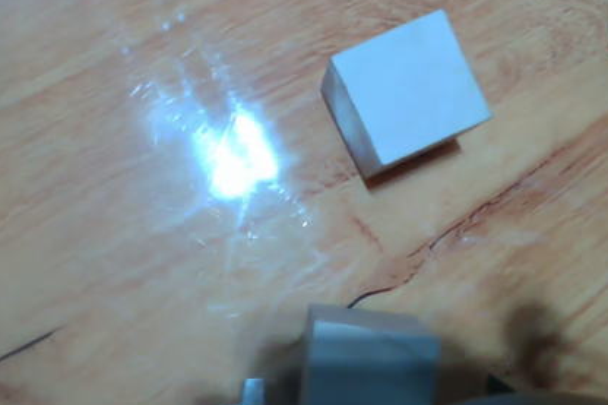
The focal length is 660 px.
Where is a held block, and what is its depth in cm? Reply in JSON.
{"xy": [367, 367], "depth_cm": 26.0}
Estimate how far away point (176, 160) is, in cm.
31.2
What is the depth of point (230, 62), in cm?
31.4
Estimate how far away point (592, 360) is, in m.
0.31
